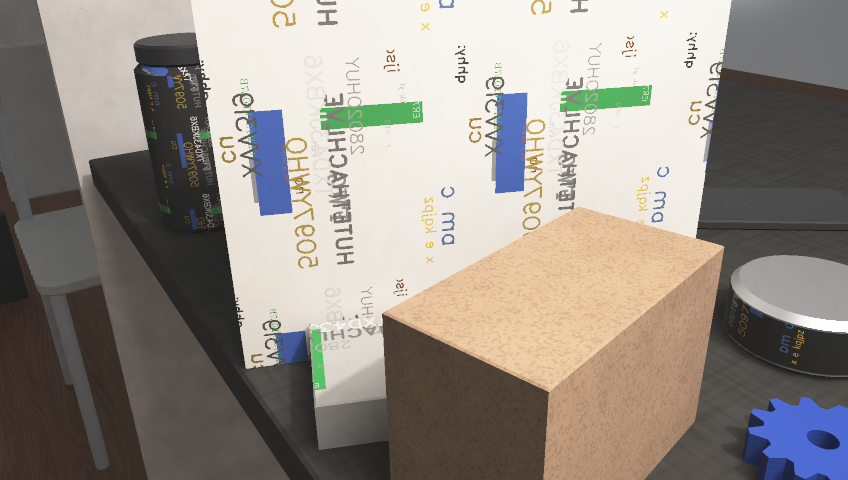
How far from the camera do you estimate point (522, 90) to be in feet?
1.182

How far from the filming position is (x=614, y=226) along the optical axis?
0.327m

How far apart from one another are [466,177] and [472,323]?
0.448 feet

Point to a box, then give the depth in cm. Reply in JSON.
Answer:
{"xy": [553, 356], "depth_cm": 23.2}

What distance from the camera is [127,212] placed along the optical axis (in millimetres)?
612

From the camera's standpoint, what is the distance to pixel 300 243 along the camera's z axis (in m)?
0.369

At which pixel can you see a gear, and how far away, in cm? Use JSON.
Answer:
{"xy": [798, 441], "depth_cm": 30.8}

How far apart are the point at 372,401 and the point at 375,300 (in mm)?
78

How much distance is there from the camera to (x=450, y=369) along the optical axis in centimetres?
24.5

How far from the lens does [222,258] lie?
0.523 metres

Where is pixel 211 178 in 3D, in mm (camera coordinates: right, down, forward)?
(-162, -47, 545)

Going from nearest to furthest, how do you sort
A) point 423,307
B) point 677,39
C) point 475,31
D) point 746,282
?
point 423,307 < point 475,31 < point 677,39 < point 746,282

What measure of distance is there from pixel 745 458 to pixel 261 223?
0.830 feet

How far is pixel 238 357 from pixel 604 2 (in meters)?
0.272

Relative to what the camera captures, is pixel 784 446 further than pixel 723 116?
No

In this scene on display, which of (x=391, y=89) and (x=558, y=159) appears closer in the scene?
(x=391, y=89)

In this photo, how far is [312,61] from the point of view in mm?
334

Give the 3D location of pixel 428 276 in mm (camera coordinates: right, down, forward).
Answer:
(2, 20, 393)

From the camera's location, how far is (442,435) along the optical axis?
260 millimetres
